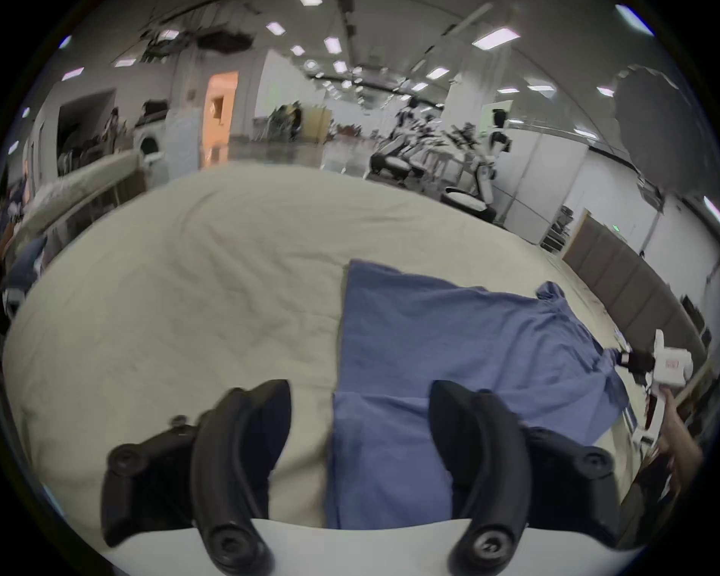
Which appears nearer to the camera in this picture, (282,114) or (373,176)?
(373,176)

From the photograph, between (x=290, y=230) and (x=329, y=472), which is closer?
(x=329, y=472)

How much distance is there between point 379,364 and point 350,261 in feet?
0.562

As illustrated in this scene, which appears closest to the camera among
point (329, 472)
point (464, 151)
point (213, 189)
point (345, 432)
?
point (329, 472)

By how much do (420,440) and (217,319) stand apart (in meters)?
0.224

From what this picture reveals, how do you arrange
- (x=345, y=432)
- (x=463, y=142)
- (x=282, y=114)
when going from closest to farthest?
(x=345, y=432), (x=463, y=142), (x=282, y=114)

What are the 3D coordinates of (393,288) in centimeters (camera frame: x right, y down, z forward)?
(4.6, 0.1, 29.1)

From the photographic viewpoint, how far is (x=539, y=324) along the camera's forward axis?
0.305 metres

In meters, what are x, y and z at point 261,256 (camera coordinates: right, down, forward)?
(-0.143, -0.046, 0.288)

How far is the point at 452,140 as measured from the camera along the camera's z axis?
2.094 m

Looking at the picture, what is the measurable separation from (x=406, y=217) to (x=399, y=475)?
561 millimetres

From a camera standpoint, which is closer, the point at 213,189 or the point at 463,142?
the point at 213,189

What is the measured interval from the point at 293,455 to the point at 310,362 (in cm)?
8.6

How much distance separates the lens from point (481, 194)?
2226 mm

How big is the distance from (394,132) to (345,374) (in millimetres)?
4012

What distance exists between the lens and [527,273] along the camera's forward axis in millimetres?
525

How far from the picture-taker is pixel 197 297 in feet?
0.673

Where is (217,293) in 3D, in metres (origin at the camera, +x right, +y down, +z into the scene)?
(-0.169, 0.006, 0.218)

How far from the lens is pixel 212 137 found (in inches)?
186.64

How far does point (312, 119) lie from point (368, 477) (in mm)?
8406

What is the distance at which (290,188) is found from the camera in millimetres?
542

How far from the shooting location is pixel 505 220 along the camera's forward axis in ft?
9.479

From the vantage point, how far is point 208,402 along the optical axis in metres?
0.131
